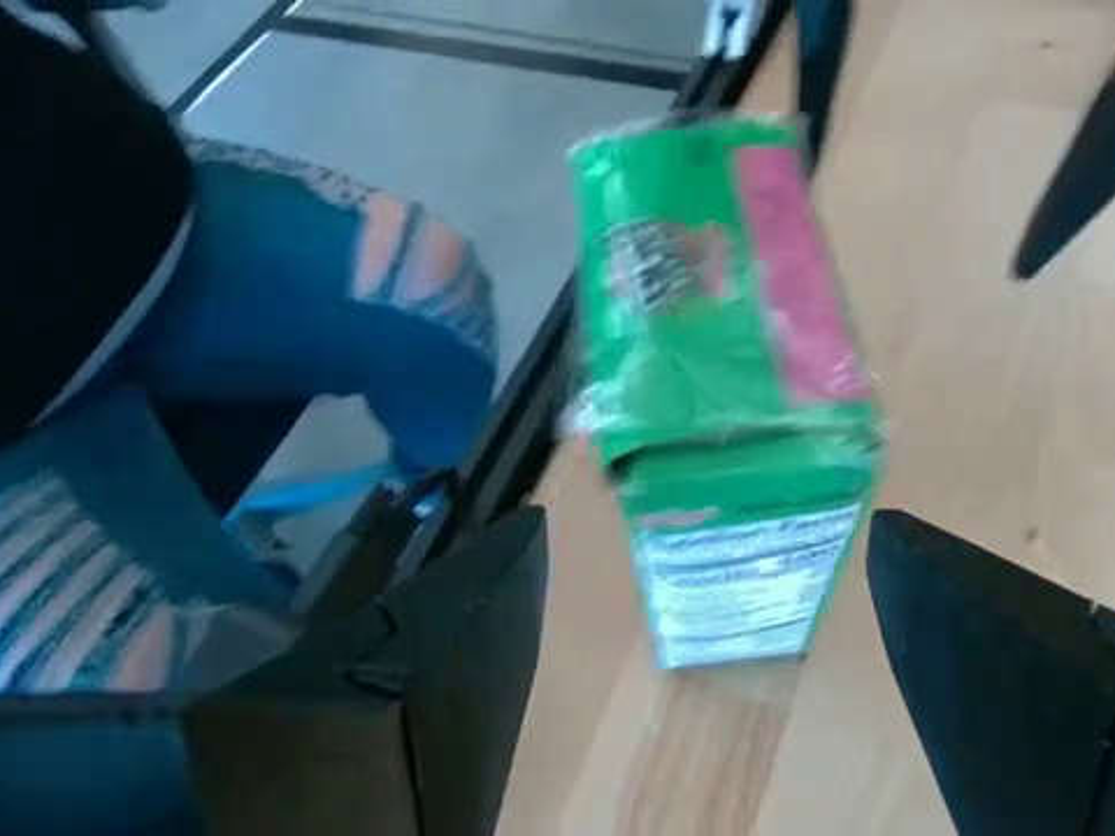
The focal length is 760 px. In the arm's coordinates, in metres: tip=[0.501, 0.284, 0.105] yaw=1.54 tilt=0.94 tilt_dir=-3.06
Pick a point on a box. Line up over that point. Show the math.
Box: pixel (728, 409)
Going straight down, the gripper lands at: (721, 571)
Offset right in the picture ≈ 0.004 m
Offset up in the picture ≈ 0.016 m
Picture right, in the arm's axes = (cos(yaw), sin(yaw)) = (cos(1.54), sin(1.54)) = (0.031, 1.000)
Picture up, in the arm's axes = (-sin(yaw), cos(yaw)) = (-1.000, 0.031)
Move = offset right * picture right + offset up * picture up = 0.004 * (0.031, 1.000) + 0.016 * (-1.000, 0.031) = (-0.016, 0.004) m
Target = tip + move = (0.501, 0.284) + (-0.016, 0.004) = (0.485, 0.288) m
Length of the move = sqrt((-0.016)^2 + 0.004^2) = 0.016 m
Lined up to begin with (within 0.02 m)? 0.016 < 0.02, so yes
